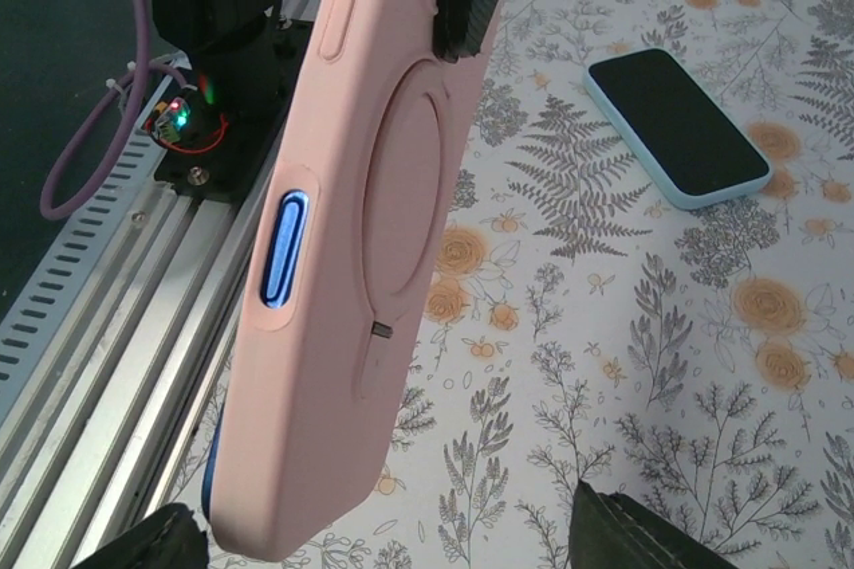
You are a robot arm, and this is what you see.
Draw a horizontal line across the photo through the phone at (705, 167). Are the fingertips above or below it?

below

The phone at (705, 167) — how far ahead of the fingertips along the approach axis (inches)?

13 in

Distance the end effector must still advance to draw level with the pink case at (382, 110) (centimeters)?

3 cm

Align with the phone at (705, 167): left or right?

right

